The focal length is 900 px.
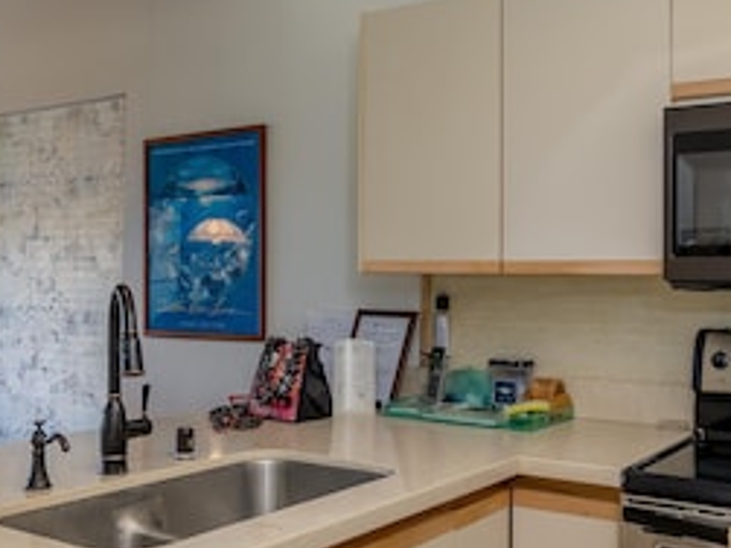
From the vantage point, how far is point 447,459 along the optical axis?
1.98 m

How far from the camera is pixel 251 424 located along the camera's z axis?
2415mm

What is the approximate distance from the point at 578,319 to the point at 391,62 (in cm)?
87

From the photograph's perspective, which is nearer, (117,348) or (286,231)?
(117,348)

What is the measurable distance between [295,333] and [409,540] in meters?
1.37

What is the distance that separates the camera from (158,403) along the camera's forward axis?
3407mm

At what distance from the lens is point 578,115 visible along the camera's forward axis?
7.08ft

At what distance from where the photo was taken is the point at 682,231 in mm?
1950

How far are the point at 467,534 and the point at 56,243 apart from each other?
8.28ft

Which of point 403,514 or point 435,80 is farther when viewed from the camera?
point 435,80

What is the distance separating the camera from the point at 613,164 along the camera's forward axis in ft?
6.92

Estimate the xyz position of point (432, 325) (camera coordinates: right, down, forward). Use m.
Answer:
(0.21, 0.15, 2.71)

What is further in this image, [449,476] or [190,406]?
[190,406]

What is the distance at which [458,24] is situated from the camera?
235 cm

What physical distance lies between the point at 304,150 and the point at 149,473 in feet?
4.75

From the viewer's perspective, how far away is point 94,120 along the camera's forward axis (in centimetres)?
364

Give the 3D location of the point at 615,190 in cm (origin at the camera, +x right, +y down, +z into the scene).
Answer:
(59, -20, 210)

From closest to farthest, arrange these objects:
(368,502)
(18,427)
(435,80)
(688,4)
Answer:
(368,502) → (688,4) → (435,80) → (18,427)

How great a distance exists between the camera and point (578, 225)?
216cm

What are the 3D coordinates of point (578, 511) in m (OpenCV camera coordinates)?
(0.46, 0.51, 1.94)

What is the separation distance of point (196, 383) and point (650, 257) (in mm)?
1820

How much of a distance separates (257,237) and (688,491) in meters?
1.78

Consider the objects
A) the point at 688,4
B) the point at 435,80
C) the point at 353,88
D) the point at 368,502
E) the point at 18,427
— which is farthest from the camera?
the point at 18,427
